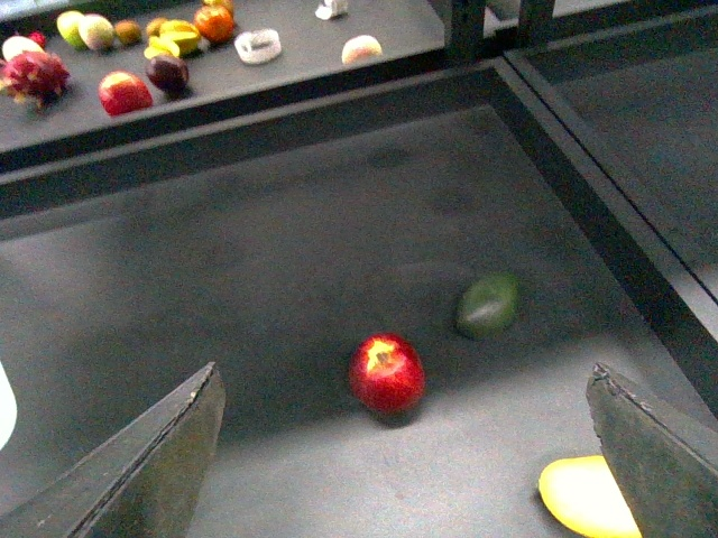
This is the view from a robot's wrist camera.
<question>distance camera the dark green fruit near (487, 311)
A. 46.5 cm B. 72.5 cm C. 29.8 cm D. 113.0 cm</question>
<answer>A.</answer>
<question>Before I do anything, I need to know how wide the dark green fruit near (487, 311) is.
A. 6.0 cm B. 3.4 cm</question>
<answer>A.</answer>
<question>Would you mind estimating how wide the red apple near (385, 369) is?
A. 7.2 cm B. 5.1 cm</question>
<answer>A.</answer>
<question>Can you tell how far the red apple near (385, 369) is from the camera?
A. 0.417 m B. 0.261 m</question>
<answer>A.</answer>
